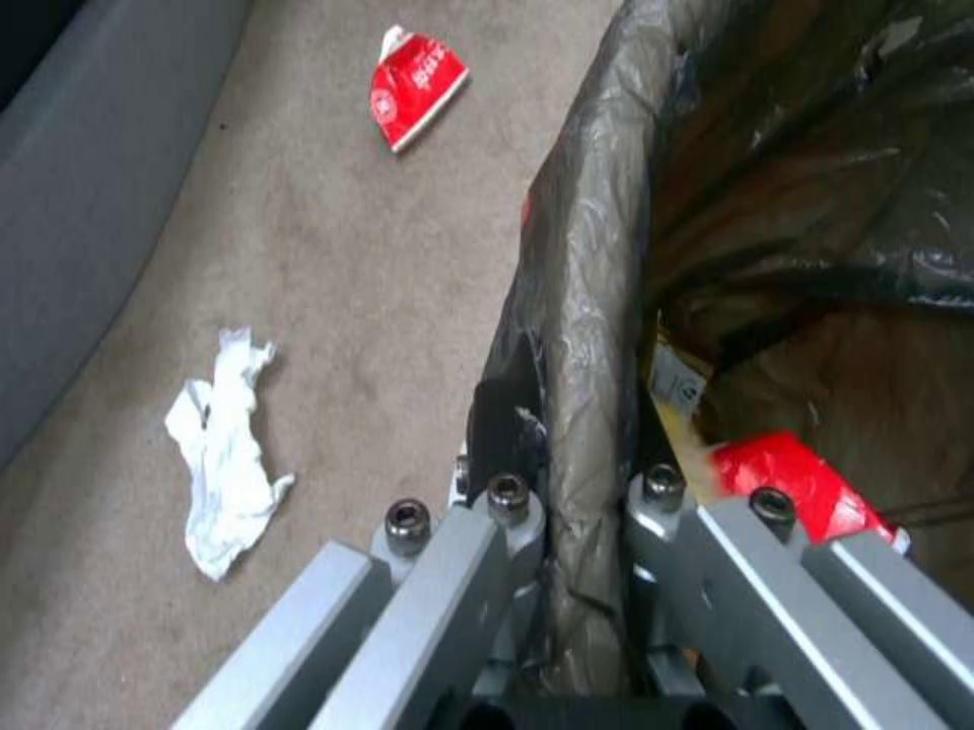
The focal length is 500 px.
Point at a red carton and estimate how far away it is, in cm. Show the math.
Location: (415, 84)
Edges: (372, 118), (440, 41)
Span in pixels = √((440 - 372)² + (118 - 41)²) = 103 px
Real span ≈ 15.4 cm
Distance = focal length · real span / span in pixels = 500 · 15.4 / 103 = 74.8 cm
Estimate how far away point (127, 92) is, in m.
0.62
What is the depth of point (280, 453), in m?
0.54
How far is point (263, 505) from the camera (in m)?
0.51
